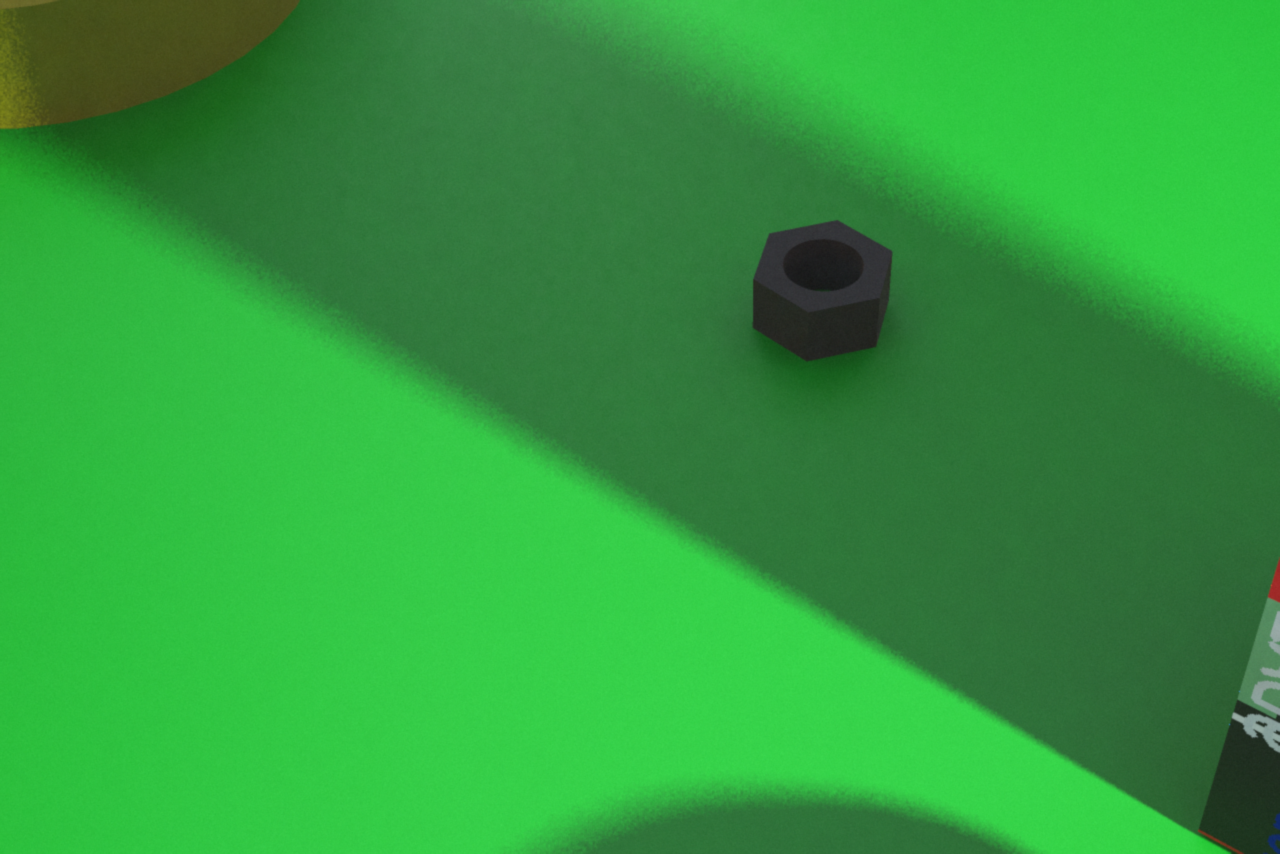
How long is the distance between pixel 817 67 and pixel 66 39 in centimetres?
13.1

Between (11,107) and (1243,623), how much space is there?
0.22m

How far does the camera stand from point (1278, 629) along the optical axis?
0.20 m

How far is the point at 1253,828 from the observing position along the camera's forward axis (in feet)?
0.74

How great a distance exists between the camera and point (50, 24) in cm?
33.2

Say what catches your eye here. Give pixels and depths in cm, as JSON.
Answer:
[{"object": "nut", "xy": [822, 269], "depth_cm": 30.4}]

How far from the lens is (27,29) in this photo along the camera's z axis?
0.33 m

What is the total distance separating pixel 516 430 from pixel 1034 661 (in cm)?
8.3

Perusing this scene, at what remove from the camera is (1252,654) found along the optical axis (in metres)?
0.21

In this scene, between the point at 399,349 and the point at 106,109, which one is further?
the point at 106,109

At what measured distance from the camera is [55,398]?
0.968 ft

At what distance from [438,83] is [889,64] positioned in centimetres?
8.1

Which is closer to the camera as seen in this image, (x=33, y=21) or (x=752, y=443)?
(x=752, y=443)

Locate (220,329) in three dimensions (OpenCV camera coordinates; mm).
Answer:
(-66, -15, 305)

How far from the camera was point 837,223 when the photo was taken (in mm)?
302

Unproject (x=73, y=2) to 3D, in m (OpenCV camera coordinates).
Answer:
(-0.096, -0.072, 0.331)

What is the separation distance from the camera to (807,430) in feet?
0.94

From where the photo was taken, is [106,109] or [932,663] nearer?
[932,663]
